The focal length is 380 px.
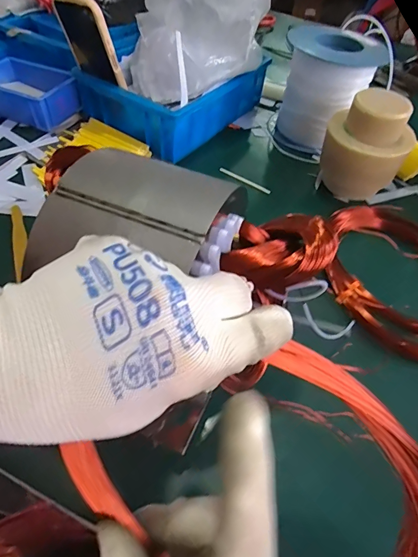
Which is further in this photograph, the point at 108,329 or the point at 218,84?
the point at 218,84

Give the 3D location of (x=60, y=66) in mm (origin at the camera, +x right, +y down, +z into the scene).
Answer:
(-244, -349, 623)

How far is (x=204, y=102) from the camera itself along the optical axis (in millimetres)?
542

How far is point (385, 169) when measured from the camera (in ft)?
1.640

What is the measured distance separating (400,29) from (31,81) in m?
1.247

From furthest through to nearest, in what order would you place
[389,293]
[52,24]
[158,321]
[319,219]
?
[52,24] → [389,293] → [319,219] → [158,321]

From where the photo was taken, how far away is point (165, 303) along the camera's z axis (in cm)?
13.2

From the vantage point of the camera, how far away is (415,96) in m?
0.762

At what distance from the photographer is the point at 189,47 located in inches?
20.71

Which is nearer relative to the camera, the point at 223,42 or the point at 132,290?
the point at 132,290

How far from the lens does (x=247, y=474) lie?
129mm

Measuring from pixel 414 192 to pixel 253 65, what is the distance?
310 mm

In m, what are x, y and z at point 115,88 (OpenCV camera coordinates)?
(-0.132, -0.266, 0.531)

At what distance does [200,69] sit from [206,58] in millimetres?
16

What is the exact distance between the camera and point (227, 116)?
0.634 metres

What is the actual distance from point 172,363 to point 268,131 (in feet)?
1.998

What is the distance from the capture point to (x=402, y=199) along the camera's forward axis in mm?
565

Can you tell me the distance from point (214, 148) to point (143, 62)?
172 millimetres

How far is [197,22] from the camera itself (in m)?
0.511

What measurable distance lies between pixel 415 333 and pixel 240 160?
36.0 centimetres

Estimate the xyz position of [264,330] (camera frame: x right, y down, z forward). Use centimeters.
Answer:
(2.4, 2.3, 16.6)

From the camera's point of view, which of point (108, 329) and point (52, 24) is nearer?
point (108, 329)

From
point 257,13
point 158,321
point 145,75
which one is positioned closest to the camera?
point 158,321
